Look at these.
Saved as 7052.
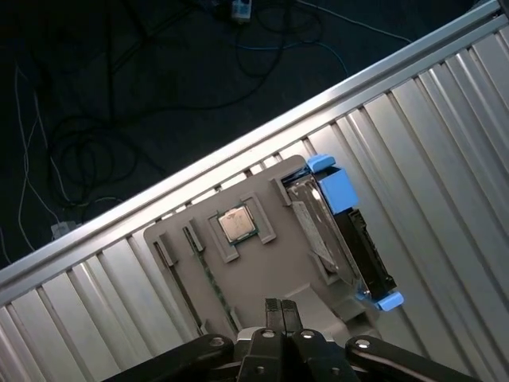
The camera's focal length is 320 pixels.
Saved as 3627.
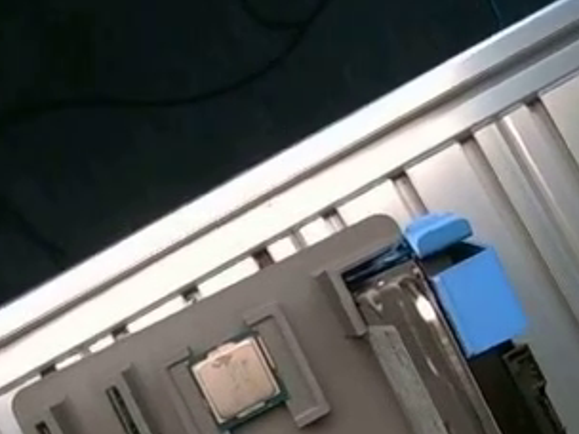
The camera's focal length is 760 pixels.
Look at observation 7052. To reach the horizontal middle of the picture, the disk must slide left.
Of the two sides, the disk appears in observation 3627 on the right.
